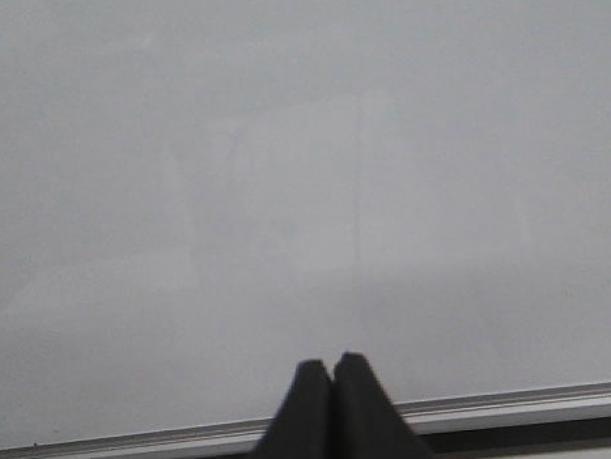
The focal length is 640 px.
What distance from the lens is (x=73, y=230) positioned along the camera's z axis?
31.7 centimetres

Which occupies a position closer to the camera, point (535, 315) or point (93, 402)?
point (535, 315)

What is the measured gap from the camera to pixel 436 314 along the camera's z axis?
0.312 metres

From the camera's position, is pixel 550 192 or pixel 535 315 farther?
pixel 535 315

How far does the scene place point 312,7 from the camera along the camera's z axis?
0.250 meters

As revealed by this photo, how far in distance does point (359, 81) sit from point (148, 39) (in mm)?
88

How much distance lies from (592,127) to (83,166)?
0.223 m

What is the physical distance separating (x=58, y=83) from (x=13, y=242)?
0.090 metres

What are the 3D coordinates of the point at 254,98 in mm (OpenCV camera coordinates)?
(-21, -55, 272)

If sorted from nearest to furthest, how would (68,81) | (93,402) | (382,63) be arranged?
(382,63) < (68,81) < (93,402)

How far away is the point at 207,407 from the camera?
363mm

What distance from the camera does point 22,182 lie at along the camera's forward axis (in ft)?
1.008

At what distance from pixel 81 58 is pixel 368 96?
0.121 meters

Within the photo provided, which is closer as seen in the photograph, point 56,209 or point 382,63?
point 382,63

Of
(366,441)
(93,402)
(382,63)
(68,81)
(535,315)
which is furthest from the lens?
(93,402)

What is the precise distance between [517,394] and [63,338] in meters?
0.242

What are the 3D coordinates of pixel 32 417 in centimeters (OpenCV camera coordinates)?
(-15.9, 11.0, 38.4)

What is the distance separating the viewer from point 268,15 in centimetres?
25.4

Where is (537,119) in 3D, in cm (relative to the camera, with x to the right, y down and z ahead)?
(9.5, -4.5, 26.0)

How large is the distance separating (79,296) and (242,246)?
9.4 cm

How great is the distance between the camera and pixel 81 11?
264mm

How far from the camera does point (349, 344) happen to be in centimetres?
32.9

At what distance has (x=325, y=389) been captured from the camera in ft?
0.322
